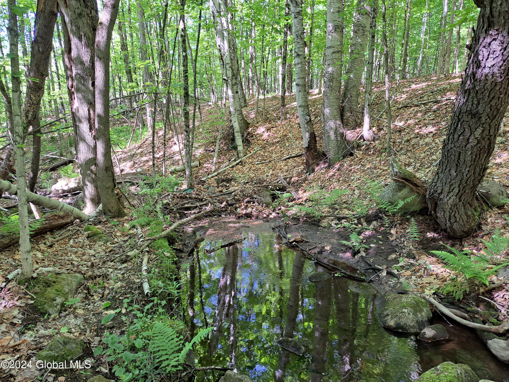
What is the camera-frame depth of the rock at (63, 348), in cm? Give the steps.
Opposite edges: (38, 353), (82, 353)
Real size across the line of sight ≈ 26.8 cm
Size in the image = 82 − 38 = 44 px
Focal length ≈ 350 px
Depth = focal length × real size / size in the image = 350 × 26.8 / 44 = 213.2 cm
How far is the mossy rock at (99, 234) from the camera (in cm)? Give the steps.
Opposite edges: (84, 227), (110, 241)
Real size across the line of sight ≈ 34.5 cm
Size in the image = √((110 − 84)² + (241 − 227)²) = 30 px
Depth = focal length × real size / size in the image = 350 × 34.5 / 30 = 402.5 cm
